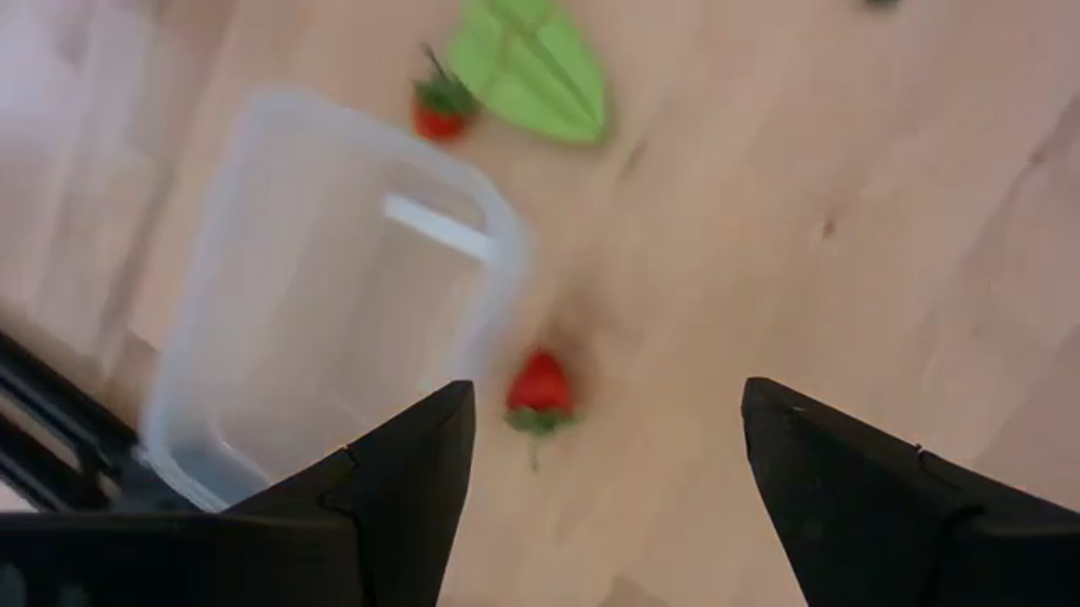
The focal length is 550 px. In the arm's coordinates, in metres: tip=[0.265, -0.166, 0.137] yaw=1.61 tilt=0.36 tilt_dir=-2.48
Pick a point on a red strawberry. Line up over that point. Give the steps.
Red strawberry: pixel (540, 388)
Spot straight below the gripper: (639, 330)
Error right in the picture ~ -0.048 m
Error up in the picture ~ -0.030 m
Picture right, in the arm's axes = (cos(yaw), sin(yaw)) = (cos(1.61), sin(1.61)) = (-0.039, 0.999)
Picture up, in the arm's axes = (-sin(yaw), cos(yaw)) = (-0.999, -0.039)
Move = error right * picture right + error up * picture up = -0.048 * (-0.039, 0.999) + (-0.030) * (-0.999, -0.039) = (0.032, -0.047) m
Target = tip + move = (0.265, -0.166) + (0.032, -0.047) = (0.297, -0.213) m
Length of the move = sqrt(0.032**2 + (-0.047)**2) = 0.057 m
Already lined up (within 0.02 m)? 0.057 >= 0.02, so no
